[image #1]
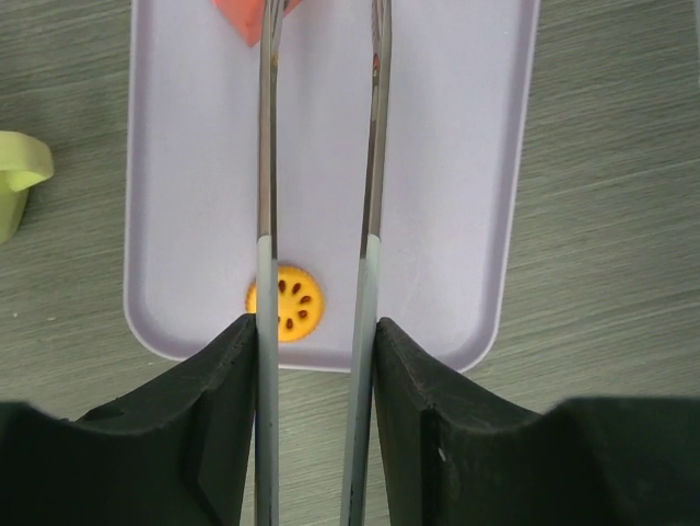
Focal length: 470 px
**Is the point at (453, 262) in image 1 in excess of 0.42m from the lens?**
no

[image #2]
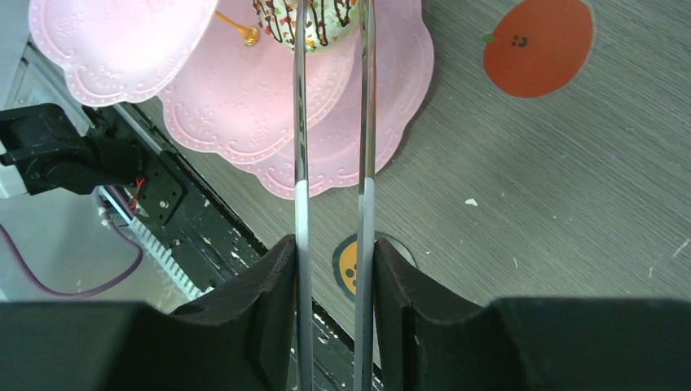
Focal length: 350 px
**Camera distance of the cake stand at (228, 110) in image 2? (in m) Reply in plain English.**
Roughly 0.287m from the viewpoint.

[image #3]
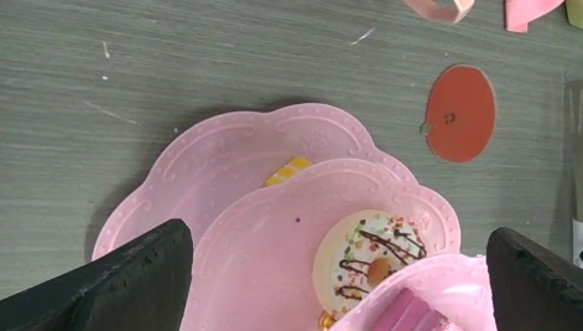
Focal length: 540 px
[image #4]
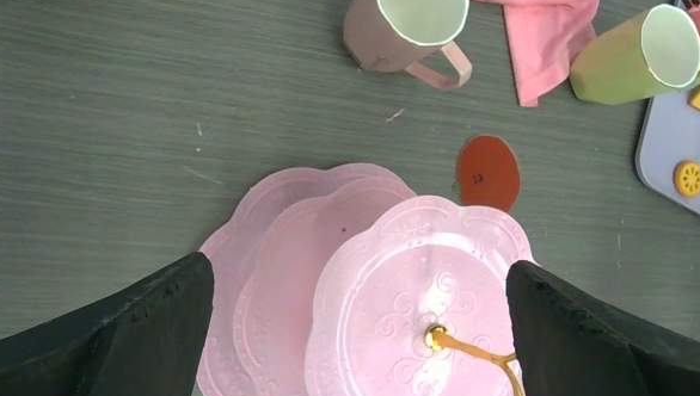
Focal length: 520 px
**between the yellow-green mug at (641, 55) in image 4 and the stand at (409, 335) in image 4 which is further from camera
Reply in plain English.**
It would be the yellow-green mug.

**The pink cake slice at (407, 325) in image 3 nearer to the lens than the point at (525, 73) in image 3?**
yes

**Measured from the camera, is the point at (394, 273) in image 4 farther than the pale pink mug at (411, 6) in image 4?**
no

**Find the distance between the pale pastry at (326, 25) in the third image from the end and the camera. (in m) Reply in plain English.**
About 0.213m.

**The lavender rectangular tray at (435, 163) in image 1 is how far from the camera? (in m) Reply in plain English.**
The lavender rectangular tray at (435, 163) in image 1 sits about 0.285m away.

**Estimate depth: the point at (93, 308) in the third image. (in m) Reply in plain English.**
That's 0.094m.

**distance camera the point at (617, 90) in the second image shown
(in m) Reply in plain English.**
Roughly 0.274m.

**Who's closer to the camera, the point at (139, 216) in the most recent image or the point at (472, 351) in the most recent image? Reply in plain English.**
The point at (472, 351) in the most recent image is nearer.

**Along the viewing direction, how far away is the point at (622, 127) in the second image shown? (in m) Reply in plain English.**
Estimated at 0.274m.

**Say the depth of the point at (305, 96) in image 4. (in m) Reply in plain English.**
It's roughly 0.484m from the lens.

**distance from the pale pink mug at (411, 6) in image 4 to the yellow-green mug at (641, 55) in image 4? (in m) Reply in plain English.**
roughly 0.225m

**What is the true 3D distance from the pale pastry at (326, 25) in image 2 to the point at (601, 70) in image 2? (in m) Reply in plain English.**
Just about 0.225m.

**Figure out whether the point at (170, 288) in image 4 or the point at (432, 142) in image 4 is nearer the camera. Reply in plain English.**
It looks like the point at (170, 288) in image 4 is nearer.

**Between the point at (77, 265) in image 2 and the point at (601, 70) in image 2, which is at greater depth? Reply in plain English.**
That's the point at (77, 265) in image 2.

